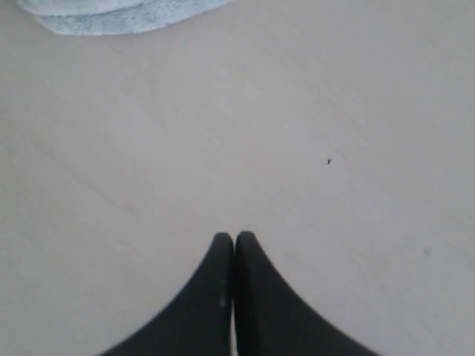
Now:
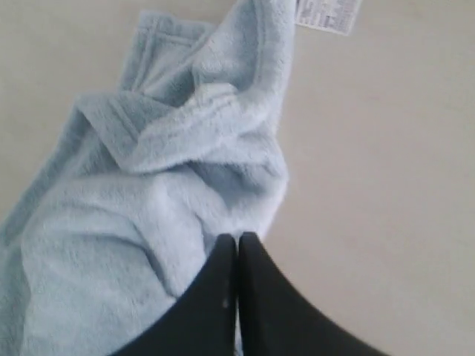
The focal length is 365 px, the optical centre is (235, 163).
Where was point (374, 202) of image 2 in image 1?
out of view
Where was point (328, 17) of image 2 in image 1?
out of view
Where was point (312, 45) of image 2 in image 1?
out of view
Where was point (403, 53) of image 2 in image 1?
out of view
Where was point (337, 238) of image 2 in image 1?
out of view
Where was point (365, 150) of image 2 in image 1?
out of view
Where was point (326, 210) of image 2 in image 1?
out of view
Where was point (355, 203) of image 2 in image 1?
out of view
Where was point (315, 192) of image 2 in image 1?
out of view
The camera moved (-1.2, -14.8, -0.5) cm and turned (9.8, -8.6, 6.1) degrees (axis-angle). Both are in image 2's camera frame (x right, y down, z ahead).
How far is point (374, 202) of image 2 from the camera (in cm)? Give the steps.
Match in image 1: out of view, so can't triangulate
Estimated depth: about 22.5 cm
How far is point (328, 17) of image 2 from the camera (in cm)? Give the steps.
Match in image 1: out of view, so can't triangulate
Estimated depth: about 24.7 cm
